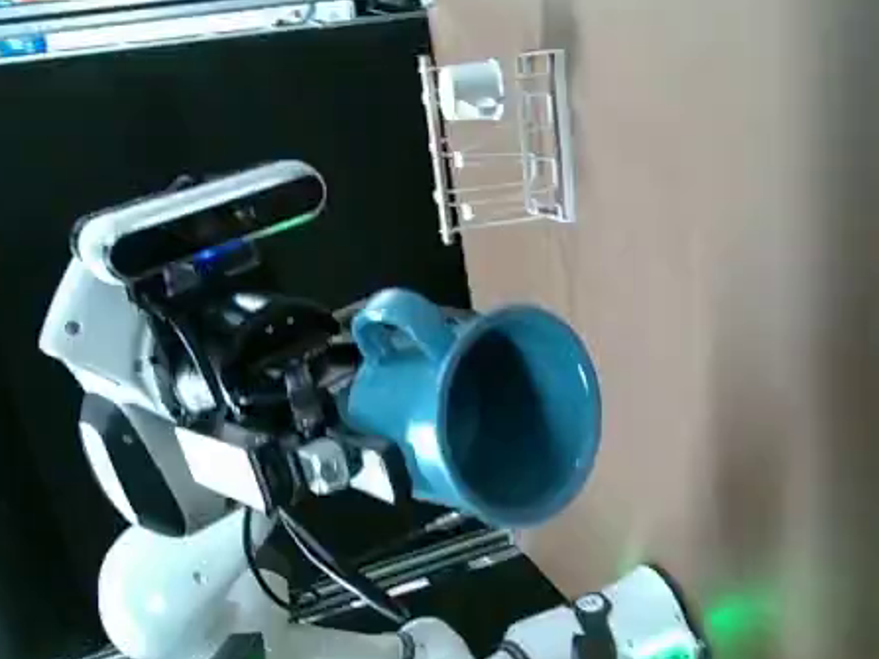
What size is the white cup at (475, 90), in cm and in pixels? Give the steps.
Physical size ≈ 9.1 cm
Edge pixels: (438, 92), (501, 89)
Size in pixels = √((501 - 438)² + (92 - 89)²) = 63 px
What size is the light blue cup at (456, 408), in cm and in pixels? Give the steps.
Physical size ≈ 9.9 cm
Edge pixels: (349, 394), (598, 427)
Size in pixels = √((598 - 349)² + (427 - 394)²) = 251 px
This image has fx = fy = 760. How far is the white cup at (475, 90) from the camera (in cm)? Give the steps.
Depth = focal length × physical size / size in pixels = 760 × 9.1 / 63 = 109.8 cm
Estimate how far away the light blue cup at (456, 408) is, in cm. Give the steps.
Depth = focal length × physical size / size in pixels = 760 × 9.9 / 251 = 30.0 cm
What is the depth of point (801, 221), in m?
0.685
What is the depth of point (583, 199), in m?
1.055
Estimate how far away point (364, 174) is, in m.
1.602
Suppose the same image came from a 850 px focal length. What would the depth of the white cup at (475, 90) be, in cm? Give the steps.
Depth = focal length × physical size / size in pixels = 850 × 9.1 / 63 = 122.8 cm
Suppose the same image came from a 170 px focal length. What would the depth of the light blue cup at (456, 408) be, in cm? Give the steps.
Depth = focal length × physical size / size in pixels = 170 × 9.9 / 251 = 6.7 cm
